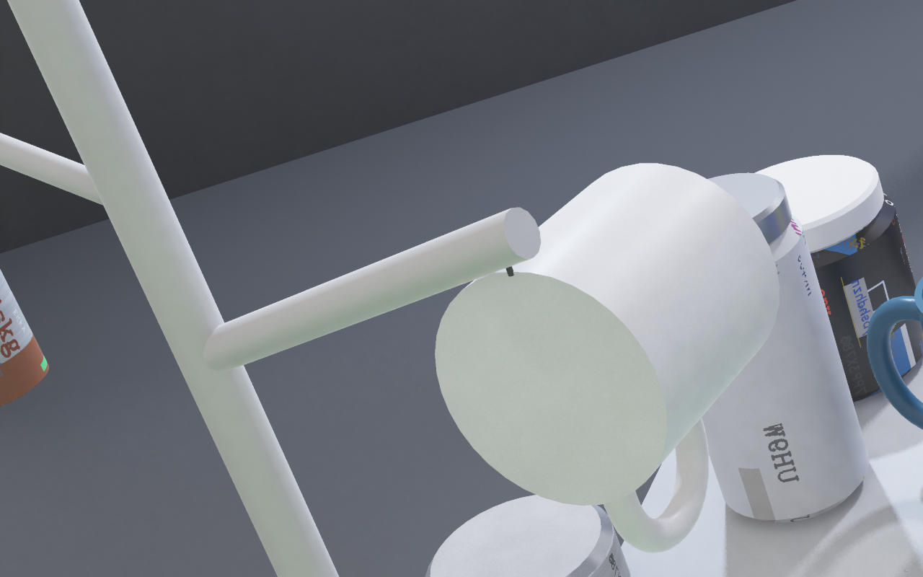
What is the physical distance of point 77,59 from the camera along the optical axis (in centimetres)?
47.6

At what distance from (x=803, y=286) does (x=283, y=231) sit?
0.659m

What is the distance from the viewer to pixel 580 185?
1.169 m

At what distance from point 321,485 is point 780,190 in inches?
13.18

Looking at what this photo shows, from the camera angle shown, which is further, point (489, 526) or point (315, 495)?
point (315, 495)

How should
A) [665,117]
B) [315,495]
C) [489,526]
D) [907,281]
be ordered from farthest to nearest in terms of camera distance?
[665,117] > [315,495] > [907,281] > [489,526]

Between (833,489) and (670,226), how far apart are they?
11.60 inches

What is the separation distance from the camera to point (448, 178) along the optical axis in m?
1.271

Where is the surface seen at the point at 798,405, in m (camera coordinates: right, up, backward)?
(0.140, -0.049, -0.703)

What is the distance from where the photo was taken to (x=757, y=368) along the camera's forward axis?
27.36 inches

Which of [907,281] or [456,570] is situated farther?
[907,281]

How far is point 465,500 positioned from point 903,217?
309mm

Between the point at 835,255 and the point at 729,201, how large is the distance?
298 millimetres

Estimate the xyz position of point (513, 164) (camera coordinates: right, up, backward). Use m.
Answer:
(0.038, 0.091, -1.250)

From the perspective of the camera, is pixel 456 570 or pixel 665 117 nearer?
pixel 456 570

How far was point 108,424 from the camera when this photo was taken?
108.0cm

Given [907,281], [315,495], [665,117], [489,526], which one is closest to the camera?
[489,526]

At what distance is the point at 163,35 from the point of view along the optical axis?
1.400 metres

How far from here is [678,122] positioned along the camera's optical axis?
1.210 m

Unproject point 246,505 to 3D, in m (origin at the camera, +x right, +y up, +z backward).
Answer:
(-0.069, -0.069, -0.539)

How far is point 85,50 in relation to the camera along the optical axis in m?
0.477

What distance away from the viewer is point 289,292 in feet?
3.857

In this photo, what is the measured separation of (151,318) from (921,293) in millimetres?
686
